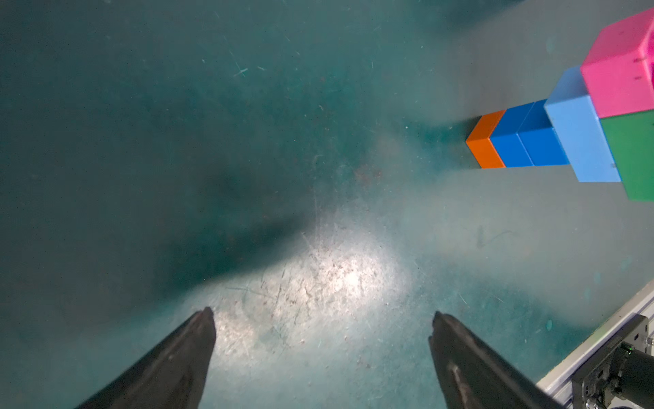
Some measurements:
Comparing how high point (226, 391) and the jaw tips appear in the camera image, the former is lower.
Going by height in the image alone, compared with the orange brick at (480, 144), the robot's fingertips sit lower.
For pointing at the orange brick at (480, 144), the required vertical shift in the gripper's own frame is up.
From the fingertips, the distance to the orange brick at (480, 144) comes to 17.5 cm.
